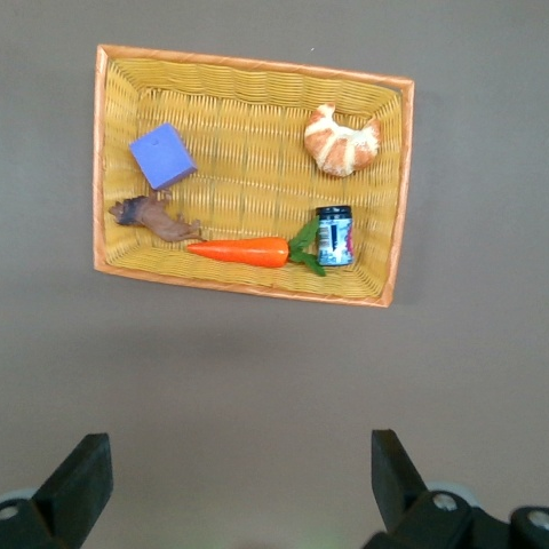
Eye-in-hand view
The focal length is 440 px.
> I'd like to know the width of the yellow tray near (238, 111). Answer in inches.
15.6 inches
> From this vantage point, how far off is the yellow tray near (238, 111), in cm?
60.8 centimetres
